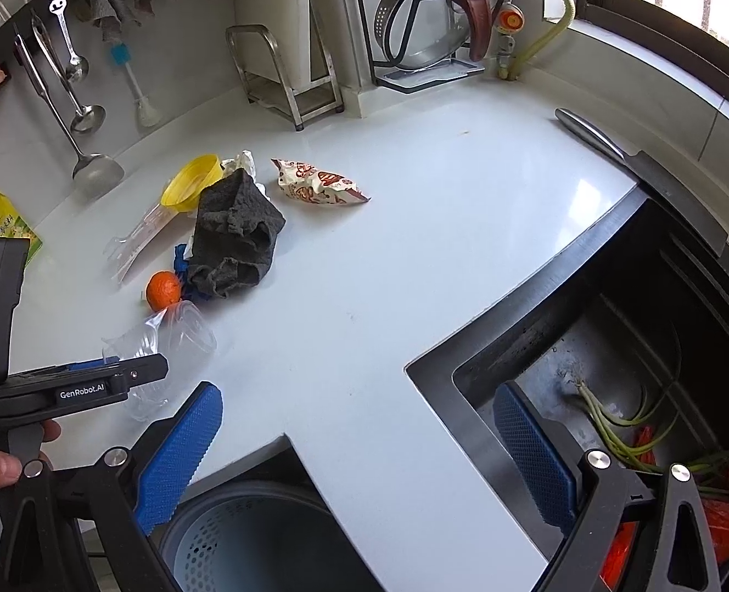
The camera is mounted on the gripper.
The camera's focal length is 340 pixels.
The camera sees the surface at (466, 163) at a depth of 34.7 cm.
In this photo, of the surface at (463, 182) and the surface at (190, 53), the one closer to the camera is the surface at (463, 182).
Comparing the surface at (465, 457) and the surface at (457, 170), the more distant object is the surface at (457, 170).
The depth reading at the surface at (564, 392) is 37.9 cm.
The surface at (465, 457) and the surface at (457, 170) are 28.5 cm apart.
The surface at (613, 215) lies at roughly 28.2 cm from the camera.
